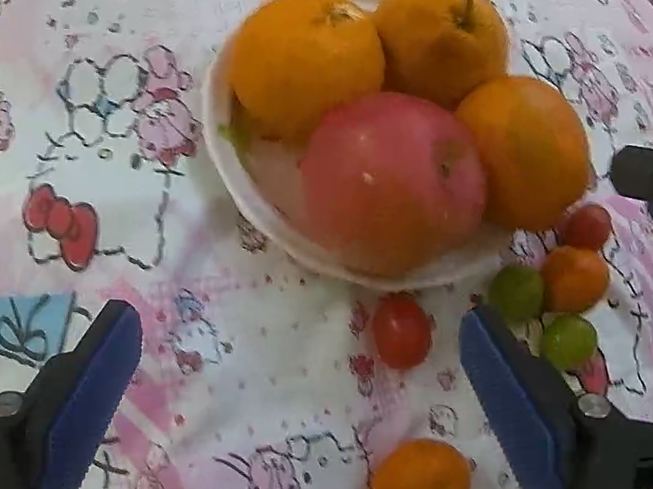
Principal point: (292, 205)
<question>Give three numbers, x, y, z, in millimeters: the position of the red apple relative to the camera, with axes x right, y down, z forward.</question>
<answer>(35, 0, 176)</answer>
